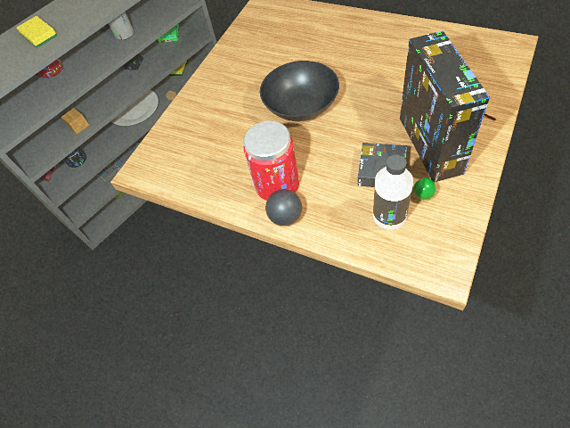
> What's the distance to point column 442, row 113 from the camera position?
Approx. 74.3 cm
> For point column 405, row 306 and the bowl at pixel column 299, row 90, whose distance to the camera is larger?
Point column 405, row 306
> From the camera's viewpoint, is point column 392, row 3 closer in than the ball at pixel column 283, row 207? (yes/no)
No
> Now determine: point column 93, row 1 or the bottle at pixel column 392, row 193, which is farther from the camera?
Point column 93, row 1
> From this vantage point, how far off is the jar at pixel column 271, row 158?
Approx. 77.4 cm
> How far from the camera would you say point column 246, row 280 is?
Approx. 168.2 cm
